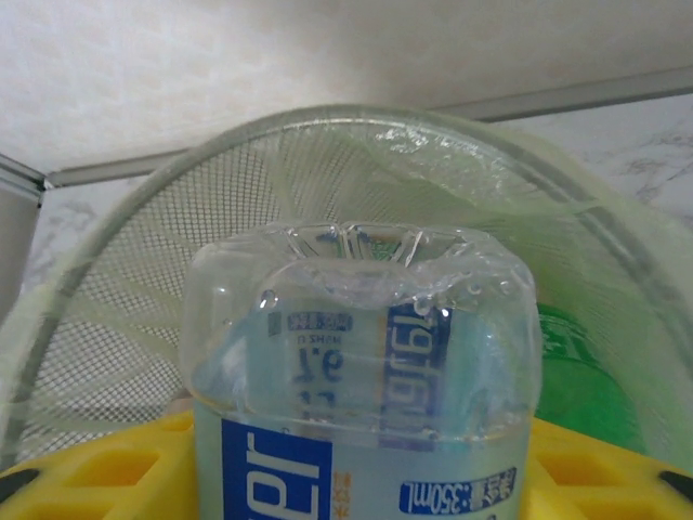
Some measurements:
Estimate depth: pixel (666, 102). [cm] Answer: ~39.4 cm.
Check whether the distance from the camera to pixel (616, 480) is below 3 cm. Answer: No.
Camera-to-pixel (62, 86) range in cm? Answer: ~47.7 cm.
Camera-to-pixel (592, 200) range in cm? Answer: ~12.3 cm.
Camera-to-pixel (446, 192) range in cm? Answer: ~16.7 cm.
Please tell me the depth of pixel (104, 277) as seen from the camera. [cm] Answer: ~20.0 cm.
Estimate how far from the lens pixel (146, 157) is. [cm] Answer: ~61.9 cm.
